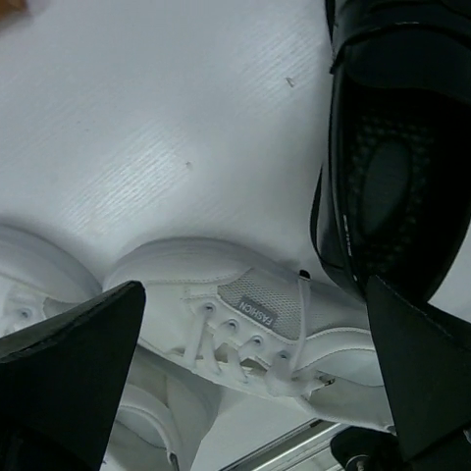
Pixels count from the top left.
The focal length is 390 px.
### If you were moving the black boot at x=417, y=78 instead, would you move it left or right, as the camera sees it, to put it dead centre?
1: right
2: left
2

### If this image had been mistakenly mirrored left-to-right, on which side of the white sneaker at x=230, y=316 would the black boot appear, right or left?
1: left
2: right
1

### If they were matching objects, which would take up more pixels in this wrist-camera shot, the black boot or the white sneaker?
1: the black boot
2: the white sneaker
1

